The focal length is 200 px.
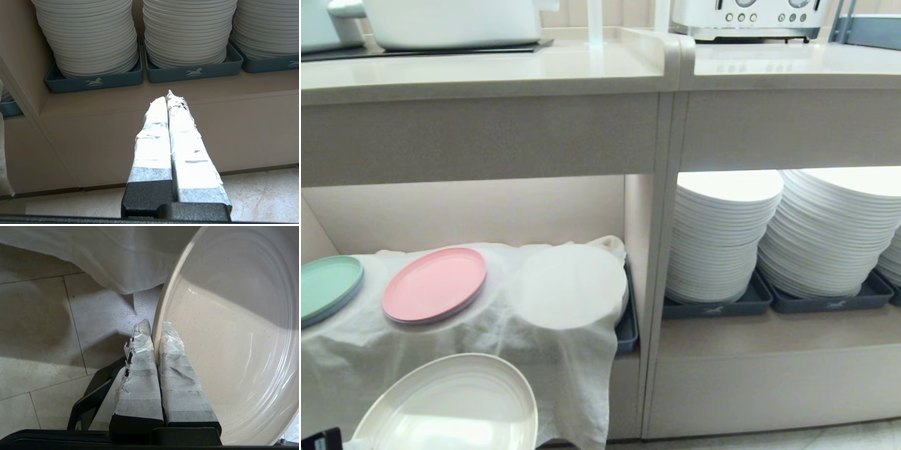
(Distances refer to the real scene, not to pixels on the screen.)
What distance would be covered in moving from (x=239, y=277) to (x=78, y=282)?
1.805 ft

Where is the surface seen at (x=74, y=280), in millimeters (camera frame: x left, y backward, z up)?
(234, -617, 177)

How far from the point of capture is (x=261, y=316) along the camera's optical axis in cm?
19.5

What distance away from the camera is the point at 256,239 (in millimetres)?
168

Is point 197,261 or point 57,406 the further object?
point 57,406

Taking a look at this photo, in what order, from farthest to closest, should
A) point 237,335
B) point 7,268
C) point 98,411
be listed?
point 7,268 > point 98,411 > point 237,335

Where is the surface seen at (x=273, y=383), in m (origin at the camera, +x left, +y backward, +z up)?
(-0.119, -0.201, -0.045)

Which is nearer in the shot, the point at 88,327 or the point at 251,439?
the point at 251,439

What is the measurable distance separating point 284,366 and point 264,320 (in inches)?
1.95

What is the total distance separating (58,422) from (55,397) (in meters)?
0.084

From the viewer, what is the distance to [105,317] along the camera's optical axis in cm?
66.7

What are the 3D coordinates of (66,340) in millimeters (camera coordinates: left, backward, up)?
(261, -624, -8)

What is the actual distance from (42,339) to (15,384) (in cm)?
15.8

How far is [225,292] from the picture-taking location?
177mm

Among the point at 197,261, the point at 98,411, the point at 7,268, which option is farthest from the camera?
the point at 7,268

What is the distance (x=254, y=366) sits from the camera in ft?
0.655

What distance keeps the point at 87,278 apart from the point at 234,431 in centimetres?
59.3

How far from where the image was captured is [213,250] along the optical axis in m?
0.159

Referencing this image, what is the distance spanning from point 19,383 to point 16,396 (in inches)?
1.56

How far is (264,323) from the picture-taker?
0.651 ft

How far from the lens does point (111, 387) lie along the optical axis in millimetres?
465

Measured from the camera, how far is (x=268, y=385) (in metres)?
0.201

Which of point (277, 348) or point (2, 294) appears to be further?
point (2, 294)
